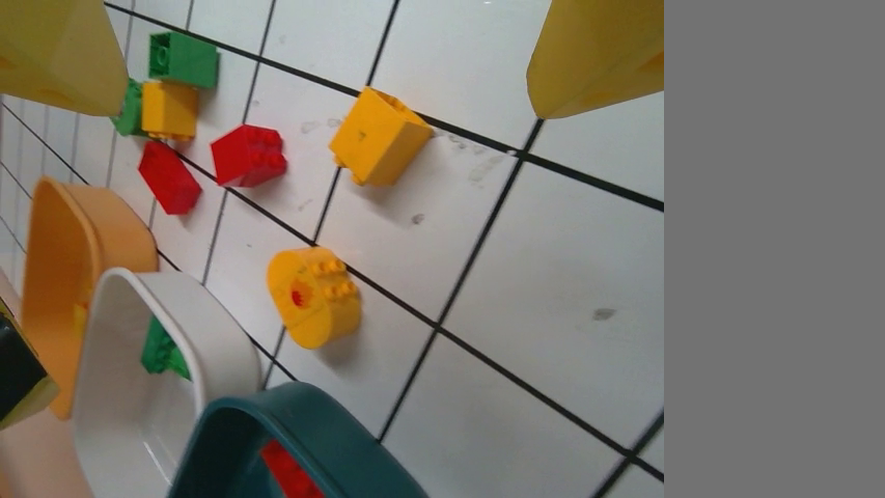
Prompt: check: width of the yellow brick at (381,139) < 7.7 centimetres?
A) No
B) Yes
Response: B

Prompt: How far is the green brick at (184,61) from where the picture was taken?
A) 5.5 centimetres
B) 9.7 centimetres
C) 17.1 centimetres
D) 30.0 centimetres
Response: D

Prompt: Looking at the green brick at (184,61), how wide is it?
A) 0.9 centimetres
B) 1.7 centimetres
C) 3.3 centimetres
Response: C

